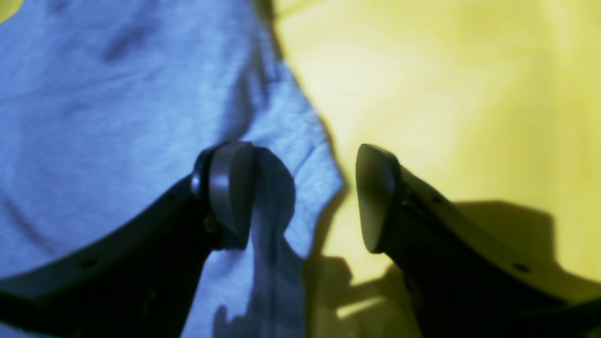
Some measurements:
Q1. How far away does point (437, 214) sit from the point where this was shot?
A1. About 67 mm.

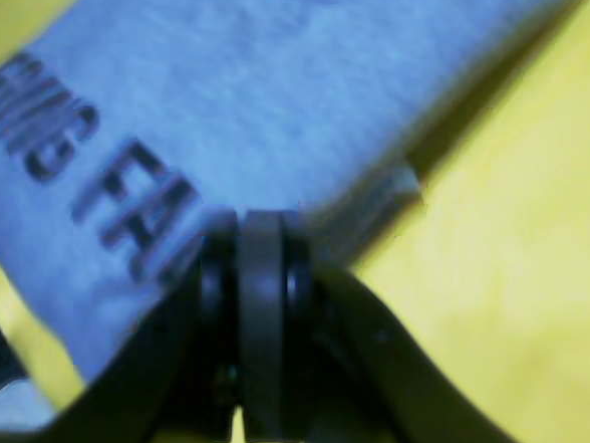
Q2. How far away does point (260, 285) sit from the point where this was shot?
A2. About 91 mm.

